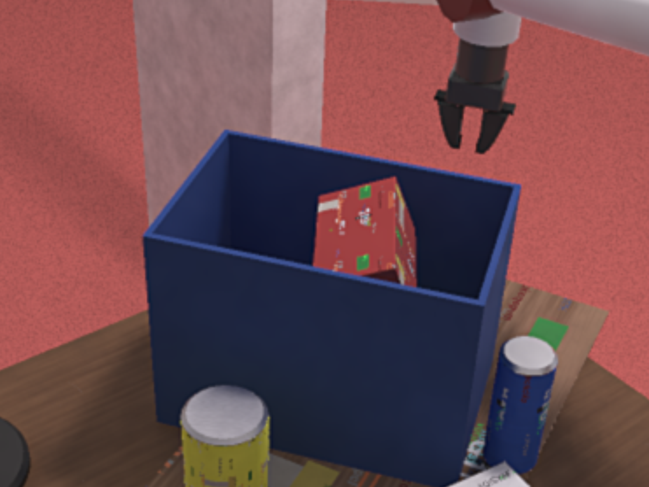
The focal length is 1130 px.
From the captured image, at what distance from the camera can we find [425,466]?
40.71 inches

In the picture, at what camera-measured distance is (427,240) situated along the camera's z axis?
1134 mm

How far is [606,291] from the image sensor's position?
9.079 ft

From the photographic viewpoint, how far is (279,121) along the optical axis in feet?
7.239

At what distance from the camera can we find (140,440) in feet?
3.571

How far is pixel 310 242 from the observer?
3.863ft

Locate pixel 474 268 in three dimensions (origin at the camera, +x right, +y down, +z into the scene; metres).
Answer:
(0.152, 0.026, 1.135)

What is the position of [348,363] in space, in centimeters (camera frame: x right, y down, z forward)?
(2.2, 10.6, 99.2)

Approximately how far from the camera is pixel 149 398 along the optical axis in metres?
1.138

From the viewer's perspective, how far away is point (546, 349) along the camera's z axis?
100.8 centimetres

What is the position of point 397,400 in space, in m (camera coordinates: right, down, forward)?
(0.066, 0.139, 0.999)

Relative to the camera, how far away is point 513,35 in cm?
126.5
